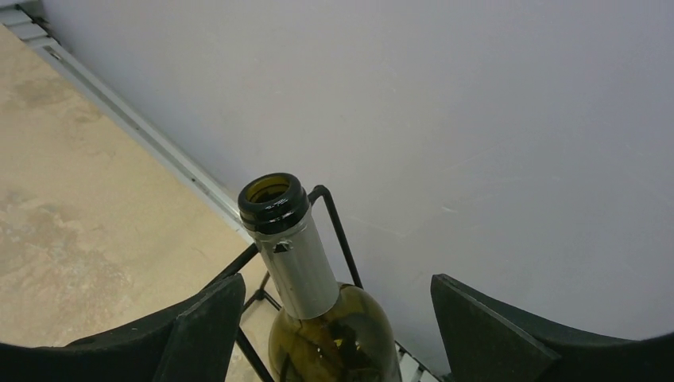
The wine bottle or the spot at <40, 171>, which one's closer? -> wine bottle
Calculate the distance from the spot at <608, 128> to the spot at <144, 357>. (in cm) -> 23.9
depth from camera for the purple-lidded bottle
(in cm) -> purple-lidded bottle not found
